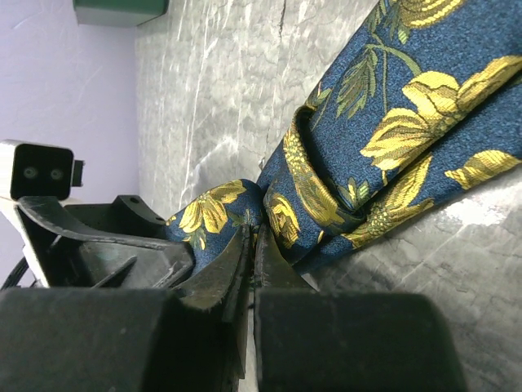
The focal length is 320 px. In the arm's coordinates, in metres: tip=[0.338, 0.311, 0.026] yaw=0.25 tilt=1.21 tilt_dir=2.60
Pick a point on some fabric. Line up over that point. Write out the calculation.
Fabric: pixel (410, 122)
Where the gripper would land: (286, 230)
Error right in the picture ~ 0.078 m
Error up in the picture ~ 0.046 m
Picture right, in the arm's axes = (cos(yaw), sin(yaw)) = (cos(0.25), sin(0.25)) = (0.969, 0.247)
Picture up, in the arm's axes = (-sin(yaw), cos(yaw)) = (-0.247, 0.969)
Move = error right * picture right + error up * picture up = 0.078 * (0.969, 0.247) + 0.046 * (-0.247, 0.969) = (0.064, 0.064) m
New position = tip + move = (0.338, 0.311) + (0.064, 0.064) = (0.402, 0.375) m
Distance to move = sqrt(0.064**2 + 0.064**2) = 0.091 m
Already lined up (within 0.02 m)? 0.091 >= 0.02, so no
